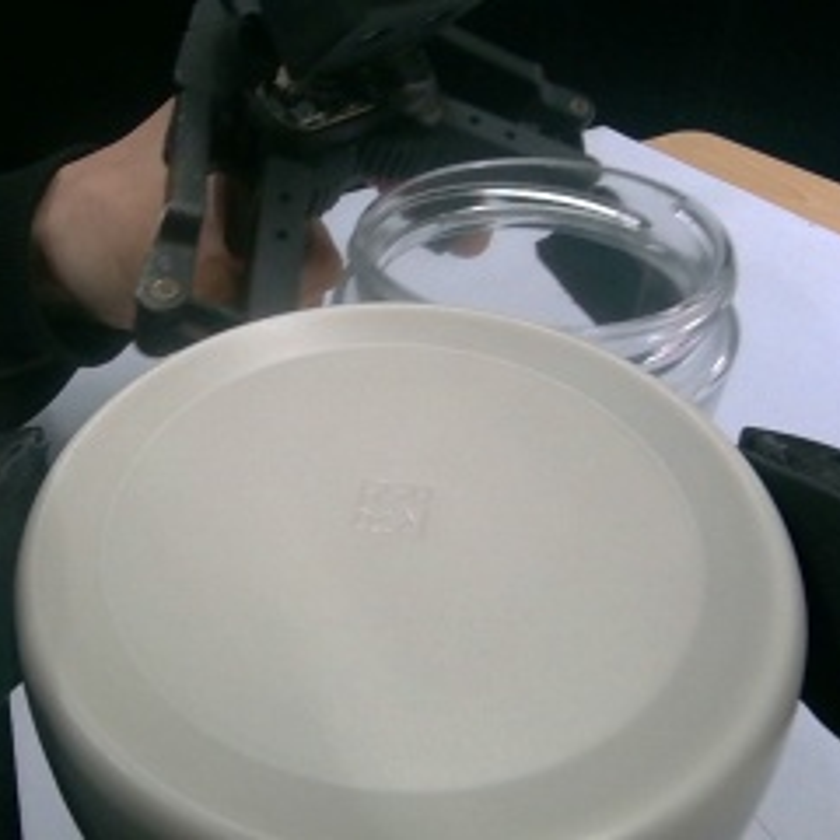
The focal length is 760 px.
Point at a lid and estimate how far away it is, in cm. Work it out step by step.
Location: (414, 596)
Edge pixels: (22, 572), (796, 572)
Span in the image = 796 - 22 = 774 px
True span ≈ 7.4 cm
Depth = focal length · true span / span in the image = 760 · 7.4 / 774 = 7.3 cm
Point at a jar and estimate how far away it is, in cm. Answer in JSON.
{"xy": [593, 271], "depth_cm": 22.1}
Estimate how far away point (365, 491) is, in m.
0.08
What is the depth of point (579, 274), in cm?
22.4
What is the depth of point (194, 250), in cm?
15.1
